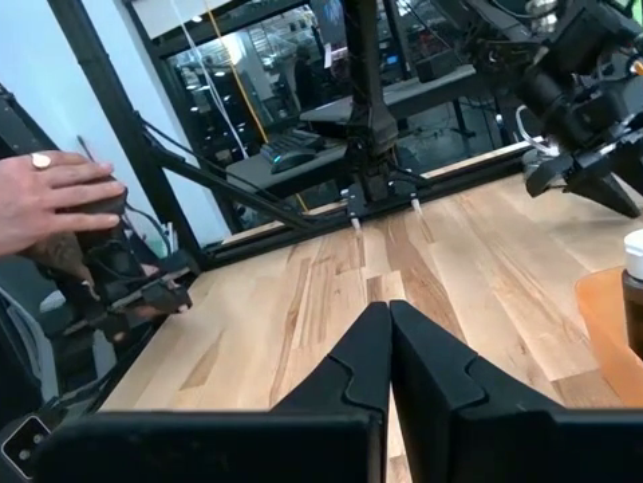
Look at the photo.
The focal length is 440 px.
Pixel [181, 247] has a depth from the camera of 31.0 in.
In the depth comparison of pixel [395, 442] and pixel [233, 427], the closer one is pixel [233, 427].
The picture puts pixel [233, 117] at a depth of 141.5 in.
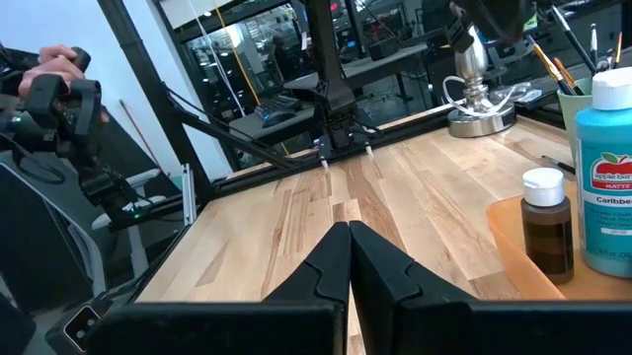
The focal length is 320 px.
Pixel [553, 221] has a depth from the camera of 9.7 in.
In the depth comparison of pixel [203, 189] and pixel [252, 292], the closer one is pixel [252, 292].
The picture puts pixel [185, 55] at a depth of 135.8 in.
